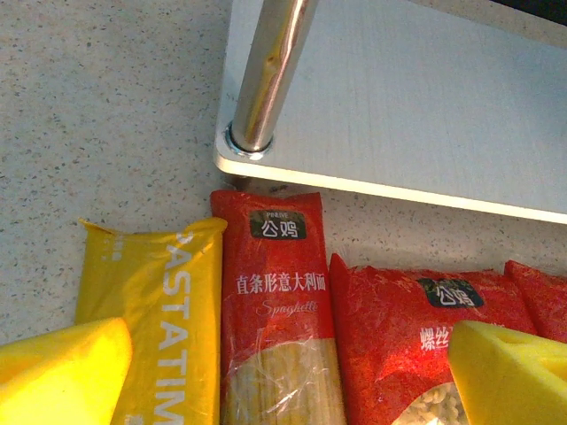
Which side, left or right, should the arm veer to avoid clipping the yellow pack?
right
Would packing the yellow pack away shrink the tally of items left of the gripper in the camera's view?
yes
